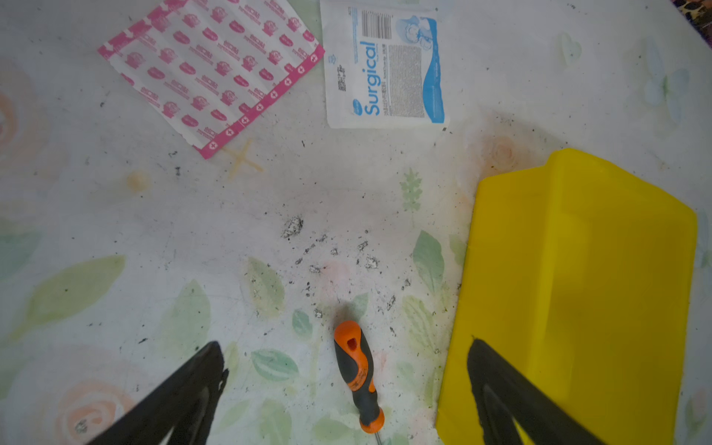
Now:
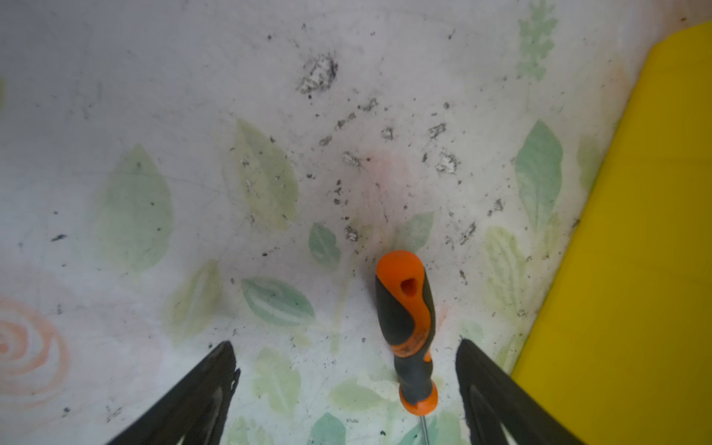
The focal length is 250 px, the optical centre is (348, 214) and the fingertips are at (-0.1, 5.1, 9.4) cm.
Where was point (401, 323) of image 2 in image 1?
[350, 367]
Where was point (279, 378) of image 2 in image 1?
[276, 421]
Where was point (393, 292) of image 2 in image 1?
[343, 348]
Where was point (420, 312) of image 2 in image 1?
[361, 359]
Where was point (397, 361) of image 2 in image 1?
[354, 396]
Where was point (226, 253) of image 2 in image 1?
[241, 336]
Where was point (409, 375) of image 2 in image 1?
[361, 404]
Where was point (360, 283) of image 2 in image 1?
[326, 344]
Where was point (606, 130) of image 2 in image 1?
[463, 229]
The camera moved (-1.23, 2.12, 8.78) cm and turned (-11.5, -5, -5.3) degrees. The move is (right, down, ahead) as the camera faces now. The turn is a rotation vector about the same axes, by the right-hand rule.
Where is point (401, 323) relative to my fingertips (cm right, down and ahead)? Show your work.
Match in image 1: (350, 367)
Lens distortion: small
With the camera's turn undone = (350, 367) rotated by (11.5, 5, 5.3) degrees = (360, 306)
Disparity in x = 360 - 401 = -41 px
Pixels from centre = 360 - 348 = 12 px
Depth = (focal length * move right - pixels from centre * move ahead) / disparity = (250 * (-1.23) - 12 * 8.78) / (-41) = (-307.5 - 105.36) / (-41) = -412.86 / (-41) = 10.1 cm
Right of the camera ~ 2.2 cm
Down from the camera ~ 4.1 cm
Offset = (right, down, depth) - fingertips = (2.2, 4.1, 10.1) - (-0.1, 5.1, 9.4) = (2.3, -1.0, 0.7) cm
Is that point where the fingertips would close? maybe
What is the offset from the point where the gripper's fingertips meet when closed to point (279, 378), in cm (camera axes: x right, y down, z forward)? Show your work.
Match in image 1: (276, 421)
Lens distortion: small, but non-square pixels can throw off triangulation
Depth by eye ~ 12.4 cm
Right of the camera ~ -3.4 cm
Down from the camera ~ 7.6 cm
Offset = (right, down, depth) - fingertips = (-3.4, 7.6, 12.4) - (-0.1, 5.1, 9.4) = (-3.3, 2.5, 3.0) cm
Is that point where the fingertips would close? no
